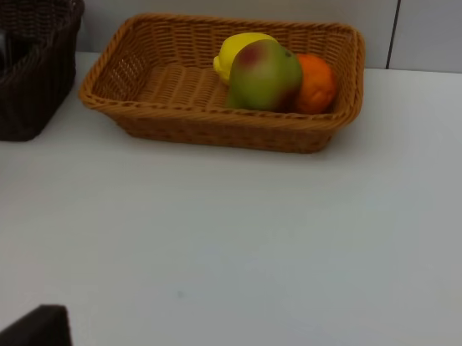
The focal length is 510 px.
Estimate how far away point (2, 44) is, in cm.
54.9
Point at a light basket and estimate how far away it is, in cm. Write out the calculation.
Position in the image: (218, 131)
Edges: (86, 74), (363, 91)
Size in the image = √((363 − 86)² + (91 − 74)²) = 278 px
Actual size ≈ 30.3 cm
Depth = focal length × actual size / size in the image = 510 × 30.3 / 278 = 55.6 cm
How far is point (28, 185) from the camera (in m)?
0.546
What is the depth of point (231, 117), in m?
0.523
